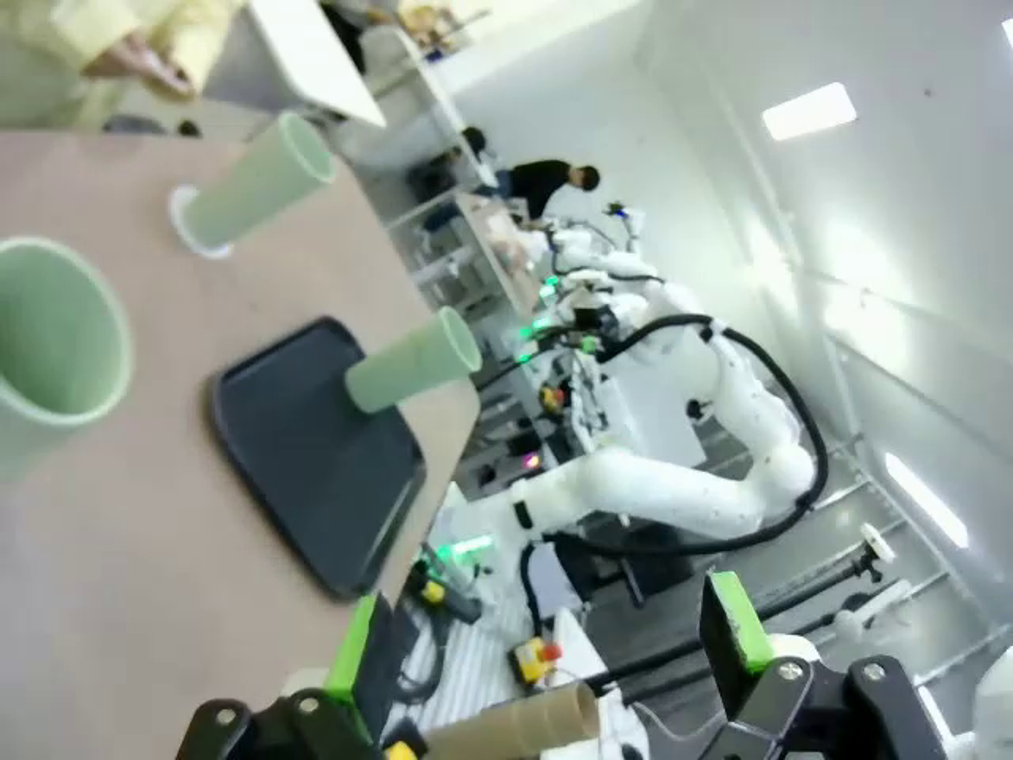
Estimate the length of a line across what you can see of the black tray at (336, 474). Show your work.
Real size ≈ 26.0 cm
Edges: (263, 352), (386, 553)
Size in pixels = √((386 - 263)² + (553 - 352)²) = 236 px
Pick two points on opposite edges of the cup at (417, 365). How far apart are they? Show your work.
Real size ≈ 17.4 cm
Edges: (357, 405), (470, 332)
Size in pixels = √((470 - 357)² + (405 - 332)²) = 135 px
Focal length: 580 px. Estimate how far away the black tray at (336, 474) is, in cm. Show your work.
Distance from the camera = focal length × real size / size in pixels = 580 × 26.0 / 236 = 63.9 cm
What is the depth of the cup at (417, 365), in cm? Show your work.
Distance from the camera = focal length × real size / size in pixels = 580 × 17.4 / 135 = 74.8 cm
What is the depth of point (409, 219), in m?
3.87
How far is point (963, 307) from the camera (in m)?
2.03
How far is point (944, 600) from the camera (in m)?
2.40
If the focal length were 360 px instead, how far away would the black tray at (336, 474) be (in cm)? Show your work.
Distance from the camera = focal length × real size / size in pixels = 360 × 26.0 / 236 = 39.7 cm
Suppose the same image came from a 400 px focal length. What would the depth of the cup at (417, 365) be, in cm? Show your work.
Distance from the camera = focal length × real size / size in pixels = 400 × 17.4 / 135 = 51.6 cm
